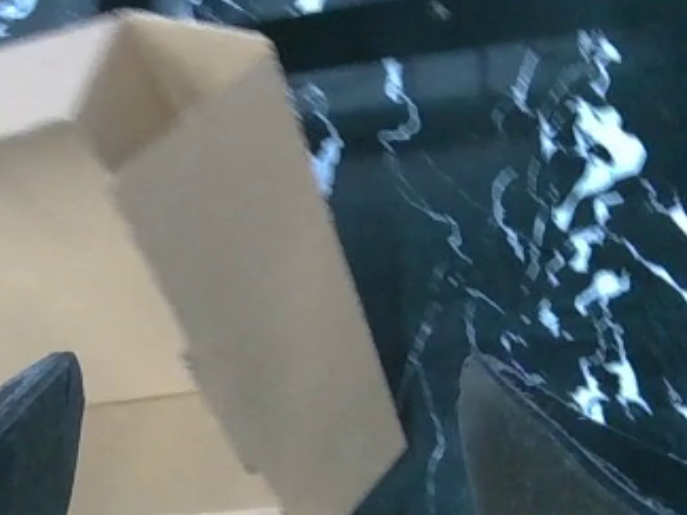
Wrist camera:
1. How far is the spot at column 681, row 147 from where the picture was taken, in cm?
It's 35.4 cm away.
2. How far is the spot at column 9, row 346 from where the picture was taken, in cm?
It's 35.2 cm away.
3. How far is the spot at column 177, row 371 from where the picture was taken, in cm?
It's 36.4 cm away.
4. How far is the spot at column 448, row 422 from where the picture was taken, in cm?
It's 34.3 cm away.
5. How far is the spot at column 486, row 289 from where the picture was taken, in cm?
It's 35.6 cm away.
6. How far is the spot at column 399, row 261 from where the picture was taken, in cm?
It's 36.9 cm away.
